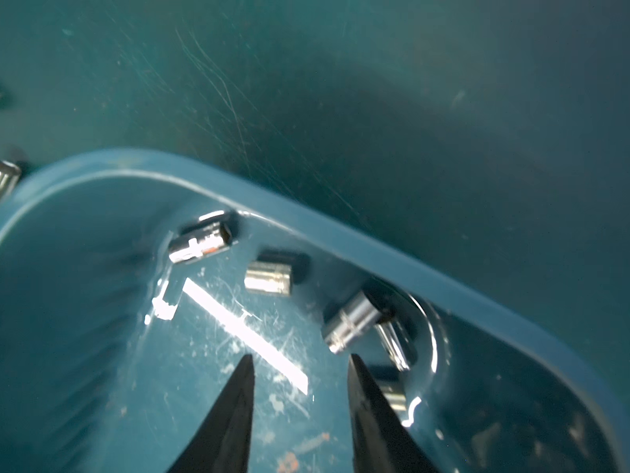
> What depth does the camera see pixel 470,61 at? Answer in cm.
10.7 centimeters.
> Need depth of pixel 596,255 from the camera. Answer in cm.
11.8 centimeters.
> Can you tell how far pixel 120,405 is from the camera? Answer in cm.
12.8 centimeters.
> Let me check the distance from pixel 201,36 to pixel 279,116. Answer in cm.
4.5 centimeters.
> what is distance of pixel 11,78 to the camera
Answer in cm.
10.9 centimeters.
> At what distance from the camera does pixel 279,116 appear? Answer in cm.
11.1 centimeters.
